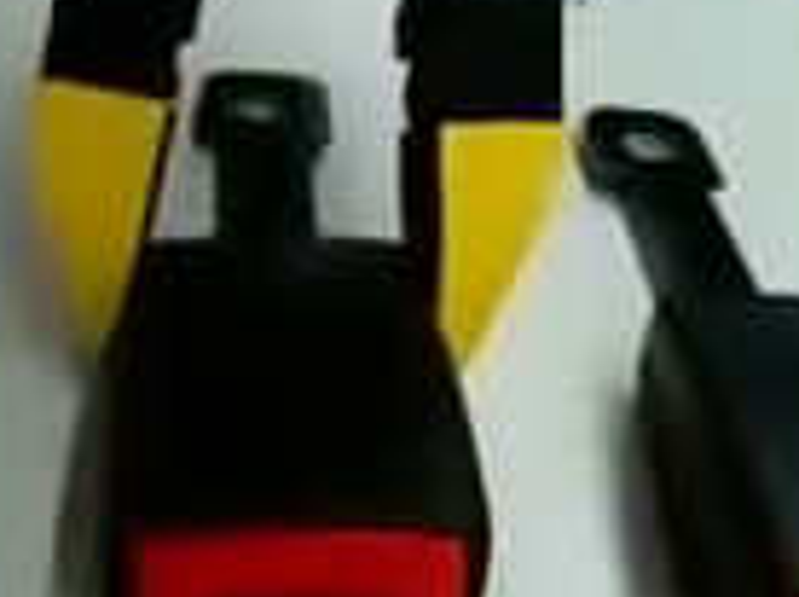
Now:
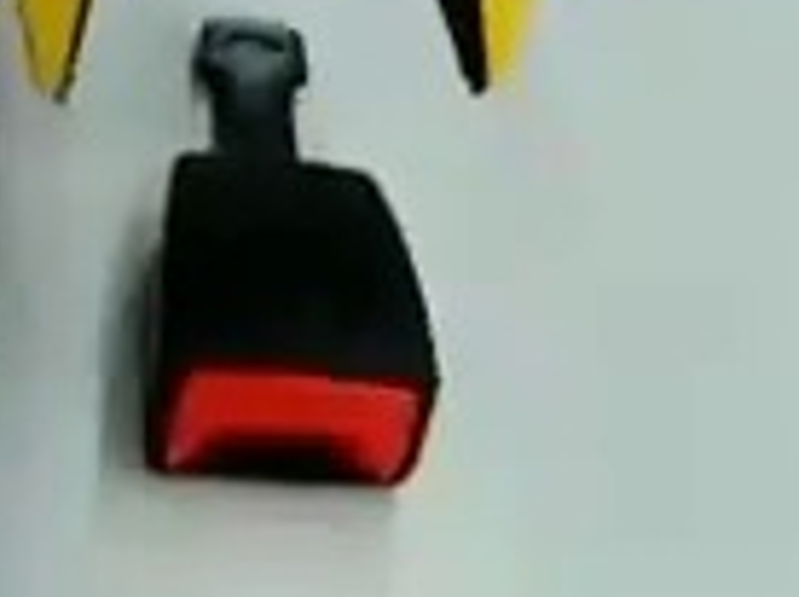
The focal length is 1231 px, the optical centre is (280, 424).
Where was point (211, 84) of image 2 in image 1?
[612, 196]
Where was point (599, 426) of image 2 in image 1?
out of view
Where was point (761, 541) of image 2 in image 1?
out of view
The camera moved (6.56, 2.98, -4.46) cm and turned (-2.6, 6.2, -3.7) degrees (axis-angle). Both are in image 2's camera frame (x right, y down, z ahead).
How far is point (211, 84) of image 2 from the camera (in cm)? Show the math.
Same point in image 1: (612, 196)
Lens distortion: too large to triangulate
Estimated depth: about 30.8 cm
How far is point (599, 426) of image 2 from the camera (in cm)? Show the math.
Same point in image 1: out of view, so can't triangulate
Estimated depth: about 25.8 cm
